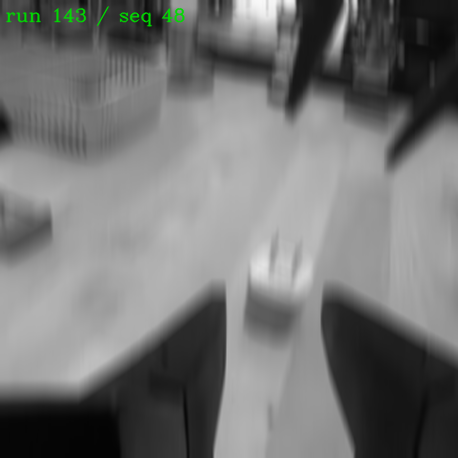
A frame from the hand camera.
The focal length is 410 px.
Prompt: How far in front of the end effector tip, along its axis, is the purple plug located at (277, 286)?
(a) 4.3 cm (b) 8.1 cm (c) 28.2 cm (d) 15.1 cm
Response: b

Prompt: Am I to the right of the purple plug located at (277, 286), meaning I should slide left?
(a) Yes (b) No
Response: b

